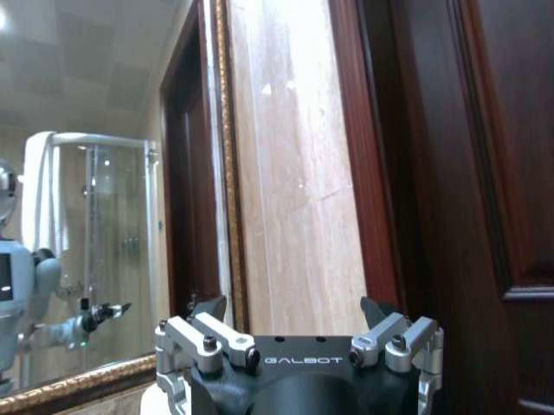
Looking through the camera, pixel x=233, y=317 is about 73cm away.
